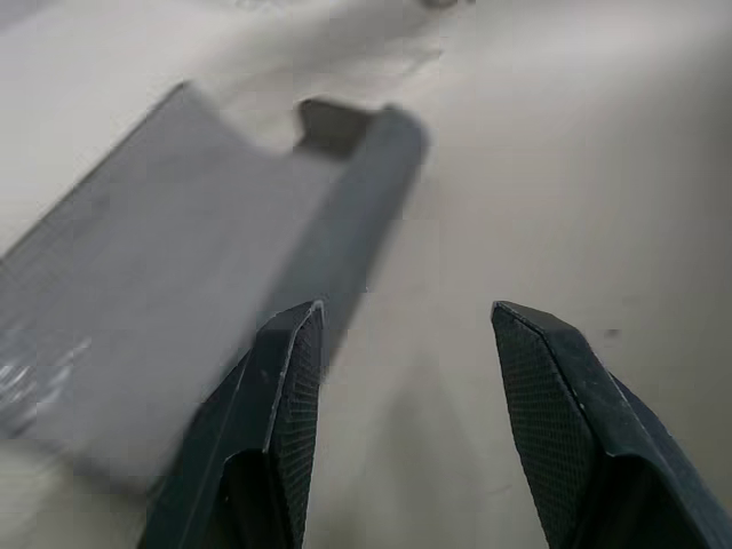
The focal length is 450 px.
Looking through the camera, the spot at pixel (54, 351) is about 149 millimeters away.
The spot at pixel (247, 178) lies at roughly 202 millimeters from the camera.
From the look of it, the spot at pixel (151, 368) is 148 millimeters from the camera.
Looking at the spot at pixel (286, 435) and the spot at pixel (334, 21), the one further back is the spot at pixel (334, 21).
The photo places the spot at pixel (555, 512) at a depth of 71 millimeters.
